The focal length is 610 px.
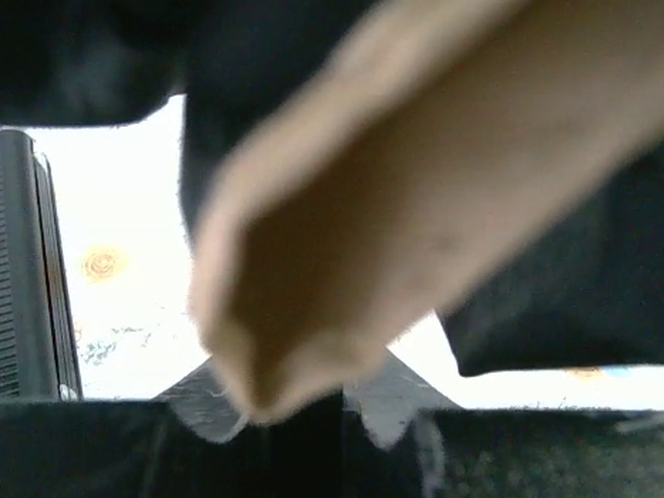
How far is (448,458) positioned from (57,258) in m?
0.40

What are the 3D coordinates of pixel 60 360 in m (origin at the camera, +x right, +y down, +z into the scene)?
(-0.152, 0.062, 0.340)

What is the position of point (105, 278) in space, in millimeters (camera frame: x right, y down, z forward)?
(-152, 19, 409)

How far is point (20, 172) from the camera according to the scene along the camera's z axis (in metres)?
0.37

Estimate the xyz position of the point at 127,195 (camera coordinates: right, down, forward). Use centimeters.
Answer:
(-14.8, -3.9, 43.6)

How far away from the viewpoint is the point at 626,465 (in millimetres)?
33

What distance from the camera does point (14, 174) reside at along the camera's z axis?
0.37 metres

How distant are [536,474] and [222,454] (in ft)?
0.07

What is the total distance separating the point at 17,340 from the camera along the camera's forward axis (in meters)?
0.32

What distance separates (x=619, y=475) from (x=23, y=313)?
1.145ft

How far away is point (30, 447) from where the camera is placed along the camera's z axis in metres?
0.03

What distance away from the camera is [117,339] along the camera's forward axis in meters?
0.39

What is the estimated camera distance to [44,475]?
32mm

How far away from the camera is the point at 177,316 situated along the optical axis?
0.40 meters

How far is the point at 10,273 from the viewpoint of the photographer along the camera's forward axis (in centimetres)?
33.7
